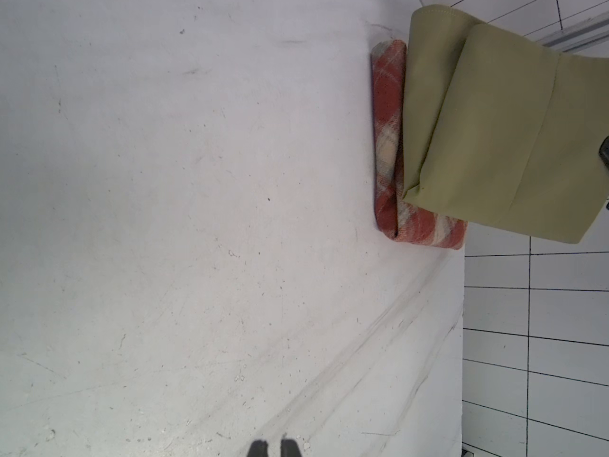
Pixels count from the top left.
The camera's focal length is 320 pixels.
The breadth of the cloth @ [511, 108] is about 20 centimeters.
